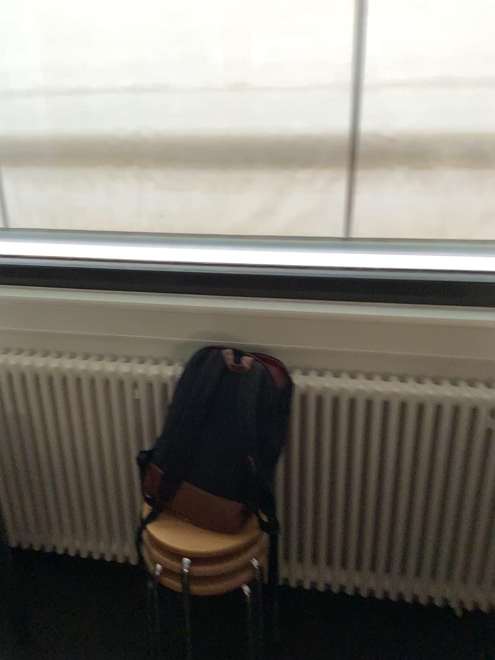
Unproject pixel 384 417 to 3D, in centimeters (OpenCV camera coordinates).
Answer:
(40, 27, 159)

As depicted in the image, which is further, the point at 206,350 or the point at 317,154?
the point at 317,154

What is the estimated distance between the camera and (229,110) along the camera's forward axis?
1657 millimetres

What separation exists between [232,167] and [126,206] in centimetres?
38

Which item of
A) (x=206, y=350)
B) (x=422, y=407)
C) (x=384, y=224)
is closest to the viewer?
(x=206, y=350)

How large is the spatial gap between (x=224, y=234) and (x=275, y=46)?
22.5 inches

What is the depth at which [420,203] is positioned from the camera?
1.66 metres

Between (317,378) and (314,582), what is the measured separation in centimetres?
75

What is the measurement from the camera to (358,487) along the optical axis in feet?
5.56

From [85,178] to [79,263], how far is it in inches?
12.3

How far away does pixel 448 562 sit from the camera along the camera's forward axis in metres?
1.72

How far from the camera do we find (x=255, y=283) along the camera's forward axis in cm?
161

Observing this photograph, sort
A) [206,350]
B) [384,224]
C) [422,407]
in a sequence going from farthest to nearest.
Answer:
[384,224]
[422,407]
[206,350]

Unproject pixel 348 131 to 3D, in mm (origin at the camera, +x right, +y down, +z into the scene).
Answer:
(292, -549, 1581)

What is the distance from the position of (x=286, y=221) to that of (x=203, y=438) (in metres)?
0.74

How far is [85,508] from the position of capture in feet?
6.15

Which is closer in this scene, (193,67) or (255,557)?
(255,557)

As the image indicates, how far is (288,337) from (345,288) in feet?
0.72

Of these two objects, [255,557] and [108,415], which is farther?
[108,415]

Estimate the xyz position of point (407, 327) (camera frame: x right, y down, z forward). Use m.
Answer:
(0.43, 0.01, 1.49)

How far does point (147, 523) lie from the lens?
1.46 meters

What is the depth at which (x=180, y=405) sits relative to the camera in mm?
1419

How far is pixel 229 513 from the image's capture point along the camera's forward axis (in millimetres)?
1374
